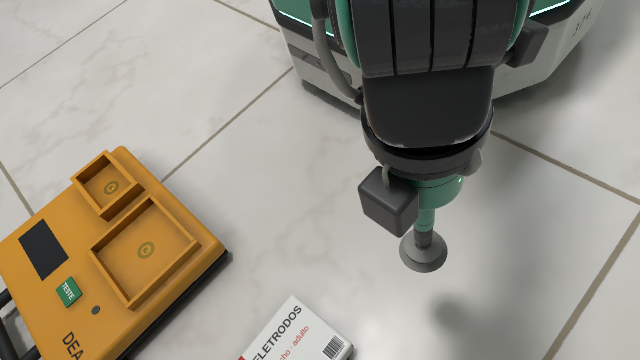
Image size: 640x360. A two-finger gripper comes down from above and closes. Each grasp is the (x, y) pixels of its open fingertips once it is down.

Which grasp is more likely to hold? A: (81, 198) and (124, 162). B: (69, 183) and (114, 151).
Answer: A

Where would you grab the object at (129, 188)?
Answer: [[85, 205], [131, 166]]

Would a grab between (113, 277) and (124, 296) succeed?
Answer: No

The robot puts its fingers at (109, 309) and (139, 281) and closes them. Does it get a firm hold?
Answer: Yes

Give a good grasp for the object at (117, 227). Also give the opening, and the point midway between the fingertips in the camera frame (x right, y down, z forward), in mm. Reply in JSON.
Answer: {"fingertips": [[99, 283], [120, 267]], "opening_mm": 34, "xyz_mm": [-290, 132, 556]}

